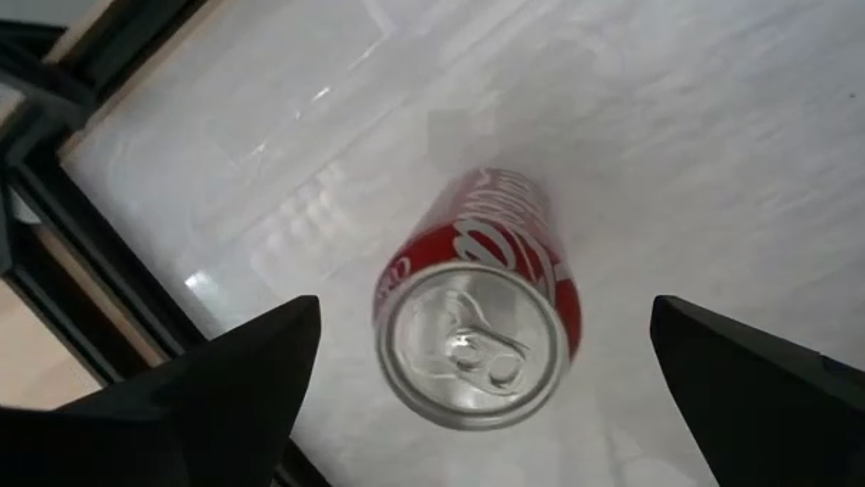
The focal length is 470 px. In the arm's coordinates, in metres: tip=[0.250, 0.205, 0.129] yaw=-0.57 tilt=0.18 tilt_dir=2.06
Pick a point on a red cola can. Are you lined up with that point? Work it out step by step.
Red cola can: pixel (477, 302)
Going straight down, the gripper lands at: (484, 294)
Offset right in the picture: about -0.001 m
Offset up in the picture: about -0.003 m
Picture right, in the arm's axes = (cos(yaw), sin(yaw)) = (cos(-0.57), sin(-0.57)) = (0.842, -0.540)
Picture up, in the arm's axes = (-sin(yaw), cos(yaw)) = (0.540, 0.842)
Move = offset right * picture right + offset up * picture up = -0.001 * (0.842, -0.540) + (-0.003) * (0.540, 0.842) = (-0.002, -0.002) m
New position = tip + move = (0.250, 0.205) + (-0.002, -0.002) = (0.248, 0.203) m
Length of the move = sqrt((-0.002)^2 + (-0.002)^2) = 0.003 m
Lined up (within 0.02 m)? 0.003 < 0.02, so yes
